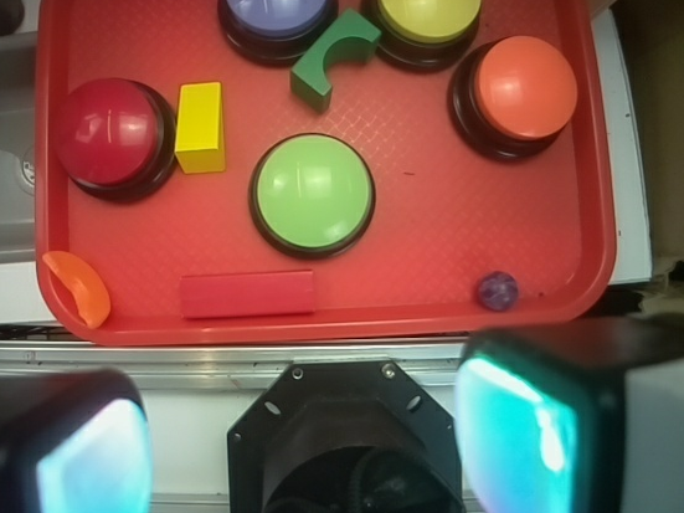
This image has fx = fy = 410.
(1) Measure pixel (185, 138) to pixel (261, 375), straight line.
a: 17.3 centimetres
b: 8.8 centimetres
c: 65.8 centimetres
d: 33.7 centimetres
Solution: a
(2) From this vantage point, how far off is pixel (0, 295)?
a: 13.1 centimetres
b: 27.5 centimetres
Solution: b
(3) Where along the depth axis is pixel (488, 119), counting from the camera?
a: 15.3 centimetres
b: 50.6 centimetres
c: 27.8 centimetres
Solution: c
